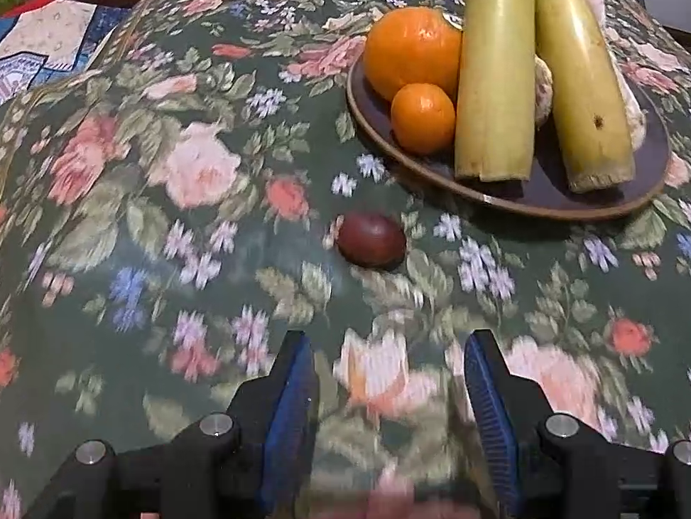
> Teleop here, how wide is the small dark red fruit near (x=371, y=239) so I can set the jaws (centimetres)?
About 2.9 cm
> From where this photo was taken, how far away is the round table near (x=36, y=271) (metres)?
About 0.143 m
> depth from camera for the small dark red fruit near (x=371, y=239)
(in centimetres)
About 16.9 cm
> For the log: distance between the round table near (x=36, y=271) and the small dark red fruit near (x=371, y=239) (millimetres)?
About 150 mm
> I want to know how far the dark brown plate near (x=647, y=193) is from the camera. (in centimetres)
About 19.1 cm
